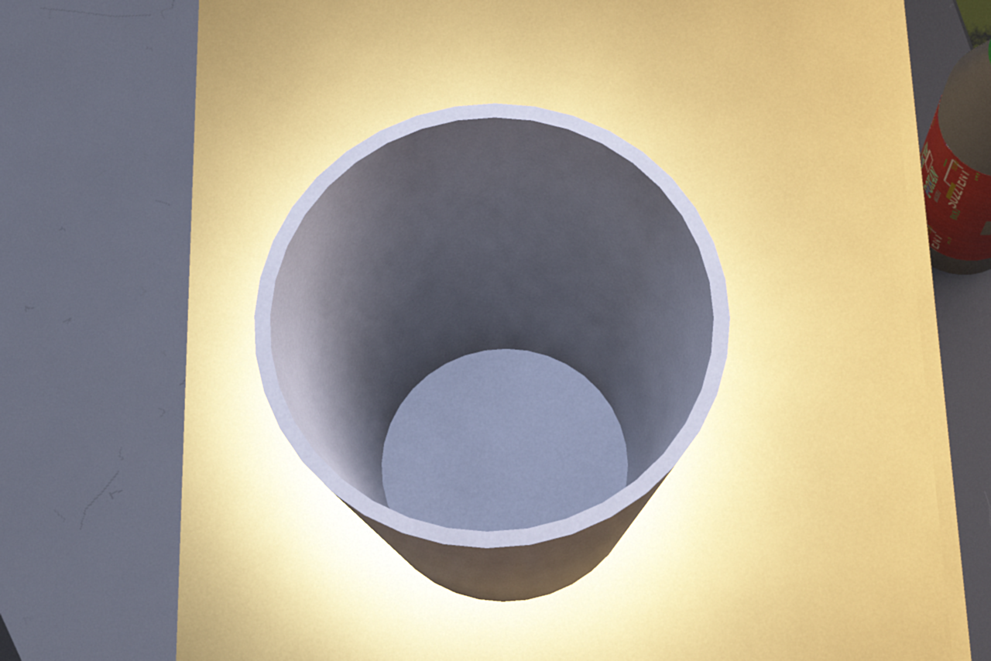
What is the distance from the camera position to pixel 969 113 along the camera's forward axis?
0.73 meters

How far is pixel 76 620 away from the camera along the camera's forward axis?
2.590 feet

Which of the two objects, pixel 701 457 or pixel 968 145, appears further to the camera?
pixel 968 145

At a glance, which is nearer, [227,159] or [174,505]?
[227,159]

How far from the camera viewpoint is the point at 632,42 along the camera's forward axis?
1.694 feet

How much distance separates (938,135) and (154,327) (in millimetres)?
313

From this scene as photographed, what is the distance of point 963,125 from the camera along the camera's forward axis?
73.3 cm

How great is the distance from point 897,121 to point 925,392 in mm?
70

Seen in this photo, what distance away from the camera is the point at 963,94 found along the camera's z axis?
2.392ft

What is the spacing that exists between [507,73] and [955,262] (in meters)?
0.35

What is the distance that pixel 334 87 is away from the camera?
1.688 ft

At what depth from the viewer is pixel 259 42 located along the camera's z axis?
0.52 m

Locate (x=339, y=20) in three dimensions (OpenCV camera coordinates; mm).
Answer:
(-39, -77, 521)

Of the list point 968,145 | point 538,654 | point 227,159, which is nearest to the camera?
point 538,654

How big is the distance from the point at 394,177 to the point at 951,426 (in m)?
0.45

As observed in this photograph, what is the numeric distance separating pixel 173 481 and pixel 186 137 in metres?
0.15

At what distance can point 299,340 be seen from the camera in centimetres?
40.8

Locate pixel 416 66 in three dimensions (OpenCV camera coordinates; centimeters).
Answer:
(-1.9, -6.5, 51.6)

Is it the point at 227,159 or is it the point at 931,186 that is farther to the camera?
the point at 931,186

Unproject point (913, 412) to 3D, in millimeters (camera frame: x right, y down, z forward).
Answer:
(96, 19, 480)

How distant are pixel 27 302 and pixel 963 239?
369 millimetres

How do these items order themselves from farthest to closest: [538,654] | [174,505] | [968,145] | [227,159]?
[174,505] → [968,145] → [227,159] → [538,654]

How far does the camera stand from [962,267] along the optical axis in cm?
82.3
